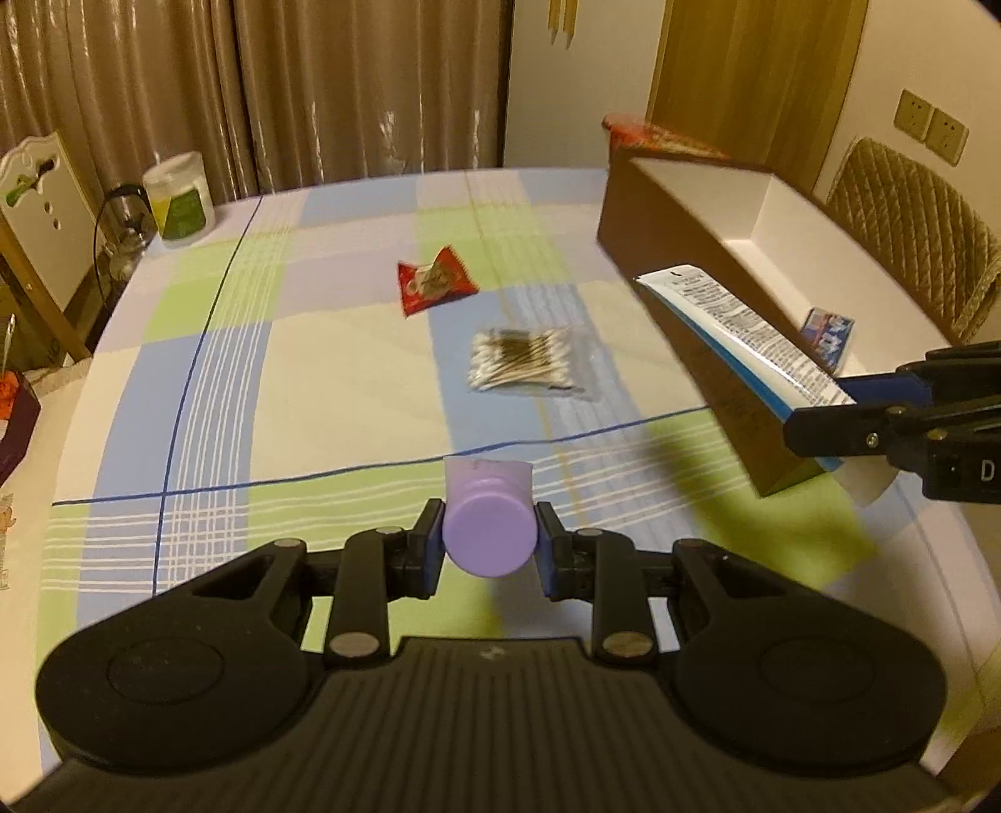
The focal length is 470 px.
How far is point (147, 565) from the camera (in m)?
0.236
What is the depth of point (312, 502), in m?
0.282
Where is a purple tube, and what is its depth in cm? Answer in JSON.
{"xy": [488, 529], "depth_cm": 12.3}
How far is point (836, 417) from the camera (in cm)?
13.2
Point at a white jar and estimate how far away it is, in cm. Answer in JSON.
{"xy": [175, 184], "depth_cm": 41.8}
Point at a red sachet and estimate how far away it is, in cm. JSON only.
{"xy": [425, 286], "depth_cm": 39.8}
